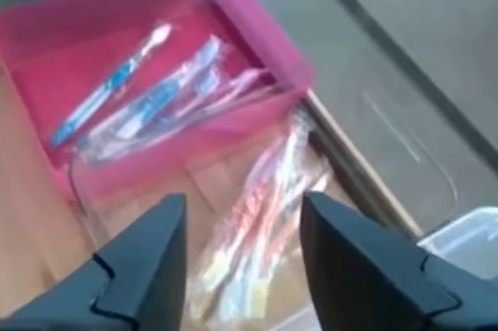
In the direction the gripper is pointing, how far off is the pink bin at pixel (63, 37)? (in cm) A rough figure will do. Format: JSON
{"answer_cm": 41}

Left or right: where is the pink bin at pixel (63, 37) relative to the jaws? Format: JSON
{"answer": "left"}

How distant is the toothbrush at pixel (159, 34) from the gripper fingertips? (in cm) A rough figure will do. Format: JSON
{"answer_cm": 44}

